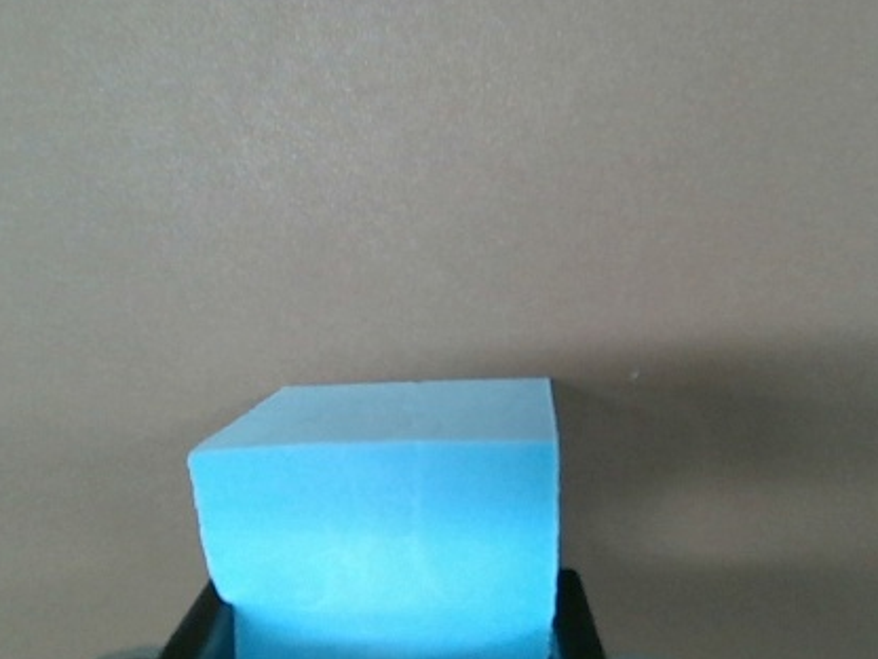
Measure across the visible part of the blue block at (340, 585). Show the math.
Physical size: about 5.6 cm
Edges: (216, 585), (554, 585)
Apparent size = 554 - 216 = 338 px
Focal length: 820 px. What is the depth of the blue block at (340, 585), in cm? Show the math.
Distance = focal length * physical size / apparent size = 820 * 5.6 / 338 = 13.6 cm
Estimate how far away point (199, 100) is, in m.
0.189
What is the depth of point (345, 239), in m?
0.188
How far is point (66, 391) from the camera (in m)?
0.196
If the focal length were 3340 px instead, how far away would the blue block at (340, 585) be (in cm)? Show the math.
Distance = focal length * physical size / apparent size = 3340 * 5.6 / 338 = 55.3 cm
